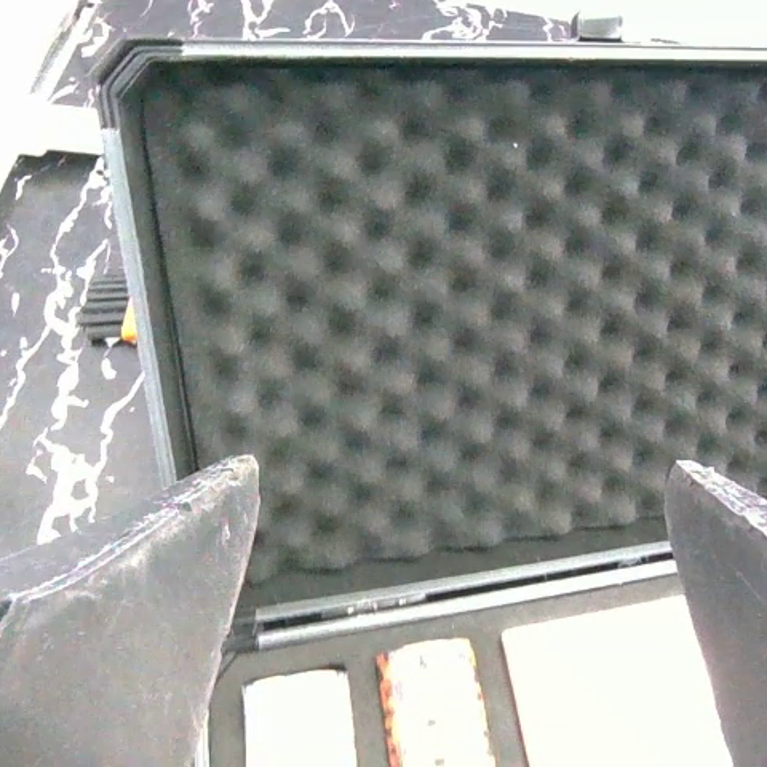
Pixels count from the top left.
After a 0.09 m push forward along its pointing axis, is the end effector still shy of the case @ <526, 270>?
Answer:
Yes.
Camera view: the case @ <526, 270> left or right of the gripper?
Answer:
right
